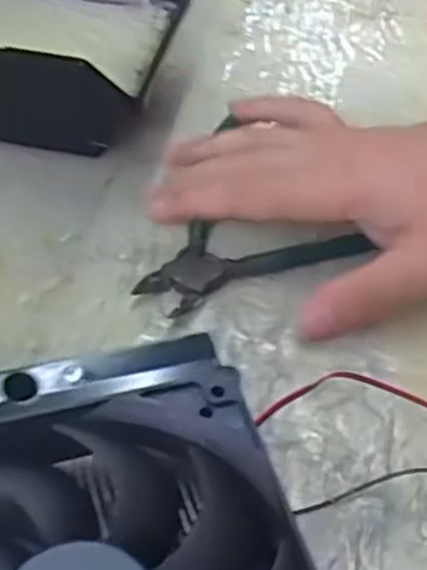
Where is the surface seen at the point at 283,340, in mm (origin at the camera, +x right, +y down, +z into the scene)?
(31, 25, 343)

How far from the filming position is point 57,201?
40.4cm

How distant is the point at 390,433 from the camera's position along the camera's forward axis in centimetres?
30.9

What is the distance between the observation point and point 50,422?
216 mm

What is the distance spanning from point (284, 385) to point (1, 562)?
16.4 centimetres

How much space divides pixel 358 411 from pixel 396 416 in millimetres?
16

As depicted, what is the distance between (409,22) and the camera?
1.674 ft

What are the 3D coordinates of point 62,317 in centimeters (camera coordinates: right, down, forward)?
(-6.6, 1.5, 35.0)

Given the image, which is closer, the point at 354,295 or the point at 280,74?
the point at 354,295

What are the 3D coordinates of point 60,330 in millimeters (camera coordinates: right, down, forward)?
(-66, 21, 345)

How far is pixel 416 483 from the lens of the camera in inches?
11.41

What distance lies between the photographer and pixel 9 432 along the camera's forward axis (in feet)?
0.695

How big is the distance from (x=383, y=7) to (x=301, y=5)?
0.053 meters

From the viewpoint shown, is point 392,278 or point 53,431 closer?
point 53,431

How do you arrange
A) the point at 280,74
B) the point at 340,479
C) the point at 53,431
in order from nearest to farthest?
the point at 53,431, the point at 340,479, the point at 280,74

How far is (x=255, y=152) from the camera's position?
1.226ft

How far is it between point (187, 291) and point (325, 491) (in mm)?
115

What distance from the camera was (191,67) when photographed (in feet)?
1.587

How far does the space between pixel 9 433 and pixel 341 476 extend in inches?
5.52

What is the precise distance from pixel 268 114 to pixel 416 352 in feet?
0.473

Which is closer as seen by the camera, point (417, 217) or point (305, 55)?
point (417, 217)

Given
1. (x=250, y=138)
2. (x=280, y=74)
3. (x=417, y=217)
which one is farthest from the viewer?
(x=280, y=74)

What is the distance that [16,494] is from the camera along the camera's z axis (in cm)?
20.3
